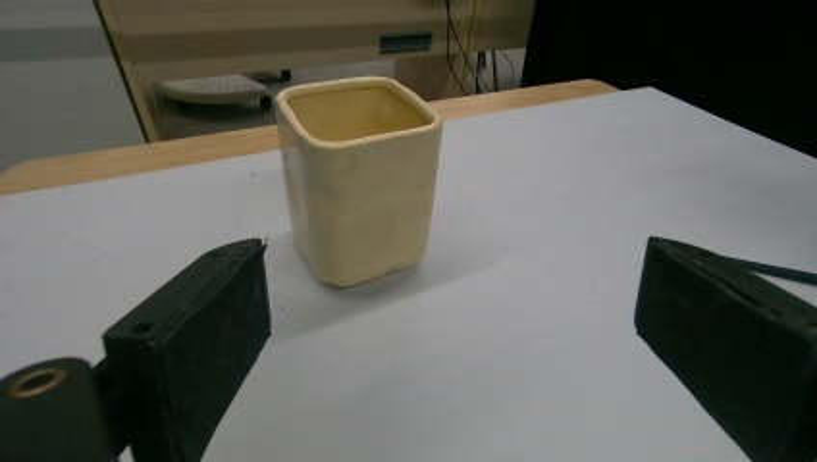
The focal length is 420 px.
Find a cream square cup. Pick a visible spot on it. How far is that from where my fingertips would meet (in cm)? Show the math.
Where the fingertips would meet: pixel (444, 258), depth ≈ 11.4 cm
Cream square cup: pixel (361, 178), depth ≈ 22.0 cm
Forward = object depth - fingertip depth = 22.0 - 11.4 = 10.6 cm
Right of the fingertips ≈ -3.5 cm
Down from the fingertips ≈ -3.5 cm
Distance = sqrt(forward^2 + right^2 + down^2) = sqrt(10.6^2 + (-3.5)^2 + (-3.5)^2) = 11.7 cm
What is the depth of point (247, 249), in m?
0.09
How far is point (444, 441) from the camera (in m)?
0.21
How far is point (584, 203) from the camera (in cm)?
38.0
